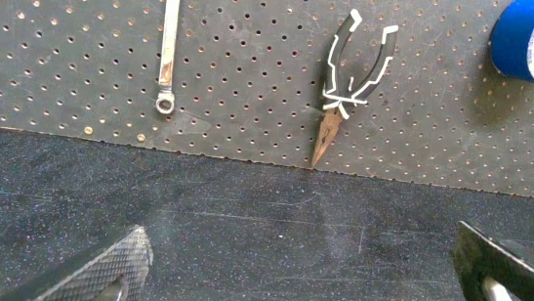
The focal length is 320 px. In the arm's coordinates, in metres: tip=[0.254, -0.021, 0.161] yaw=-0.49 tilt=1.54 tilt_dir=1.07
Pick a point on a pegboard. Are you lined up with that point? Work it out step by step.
Pegboard: pixel (251, 28)
Going straight down, the gripper lands: below the picture
Offset right in the picture: about -0.057 m
Offset up in the picture: about 0.247 m
Picture right, in the arm's axes = (cos(yaw), sin(yaw)) = (cos(-0.49), sin(-0.49)) = (0.882, -0.471)
Picture up, in the arm's axes = (-sin(yaw), cos(yaw)) = (0.471, 0.882)
Move = offset right * picture right + offset up * picture up = -0.057 * (0.882, -0.471) + 0.247 * (0.471, 0.882) = (0.066, 0.245) m
Goal = tip + move = (0.254, -0.021) + (0.066, 0.245) = (0.320, 0.224) m
Distance to move = sqrt(0.066^2 + 0.245^2) = 0.254 m
Lined up (within 0.02 m)? 0.254 >= 0.02, so no
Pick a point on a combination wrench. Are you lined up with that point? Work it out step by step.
Combination wrench: pixel (170, 28)
Going straight down, the gripper lands: below the picture
Offset right in the picture: about -0.131 m
Offset up in the picture: about 0.234 m
Picture right, in the arm's axes = (cos(yaw), sin(yaw)) = (cos(-0.49), sin(-0.49)) = (0.882, -0.471)
Picture up, in the arm's axes = (-sin(yaw), cos(yaw)) = (0.471, 0.882)
Move = offset right * picture right + offset up * picture up = -0.131 * (0.882, -0.471) + 0.234 * (0.471, 0.882) = (-0.005, 0.268) m
Goal = tip + move = (0.254, -0.021) + (-0.005, 0.268) = (0.249, 0.247) m
Distance to move = sqrt((-0.005)^2 + 0.268^2) = 0.268 m
Lined up (within 0.02 m)? 0.268 >= 0.02, so no
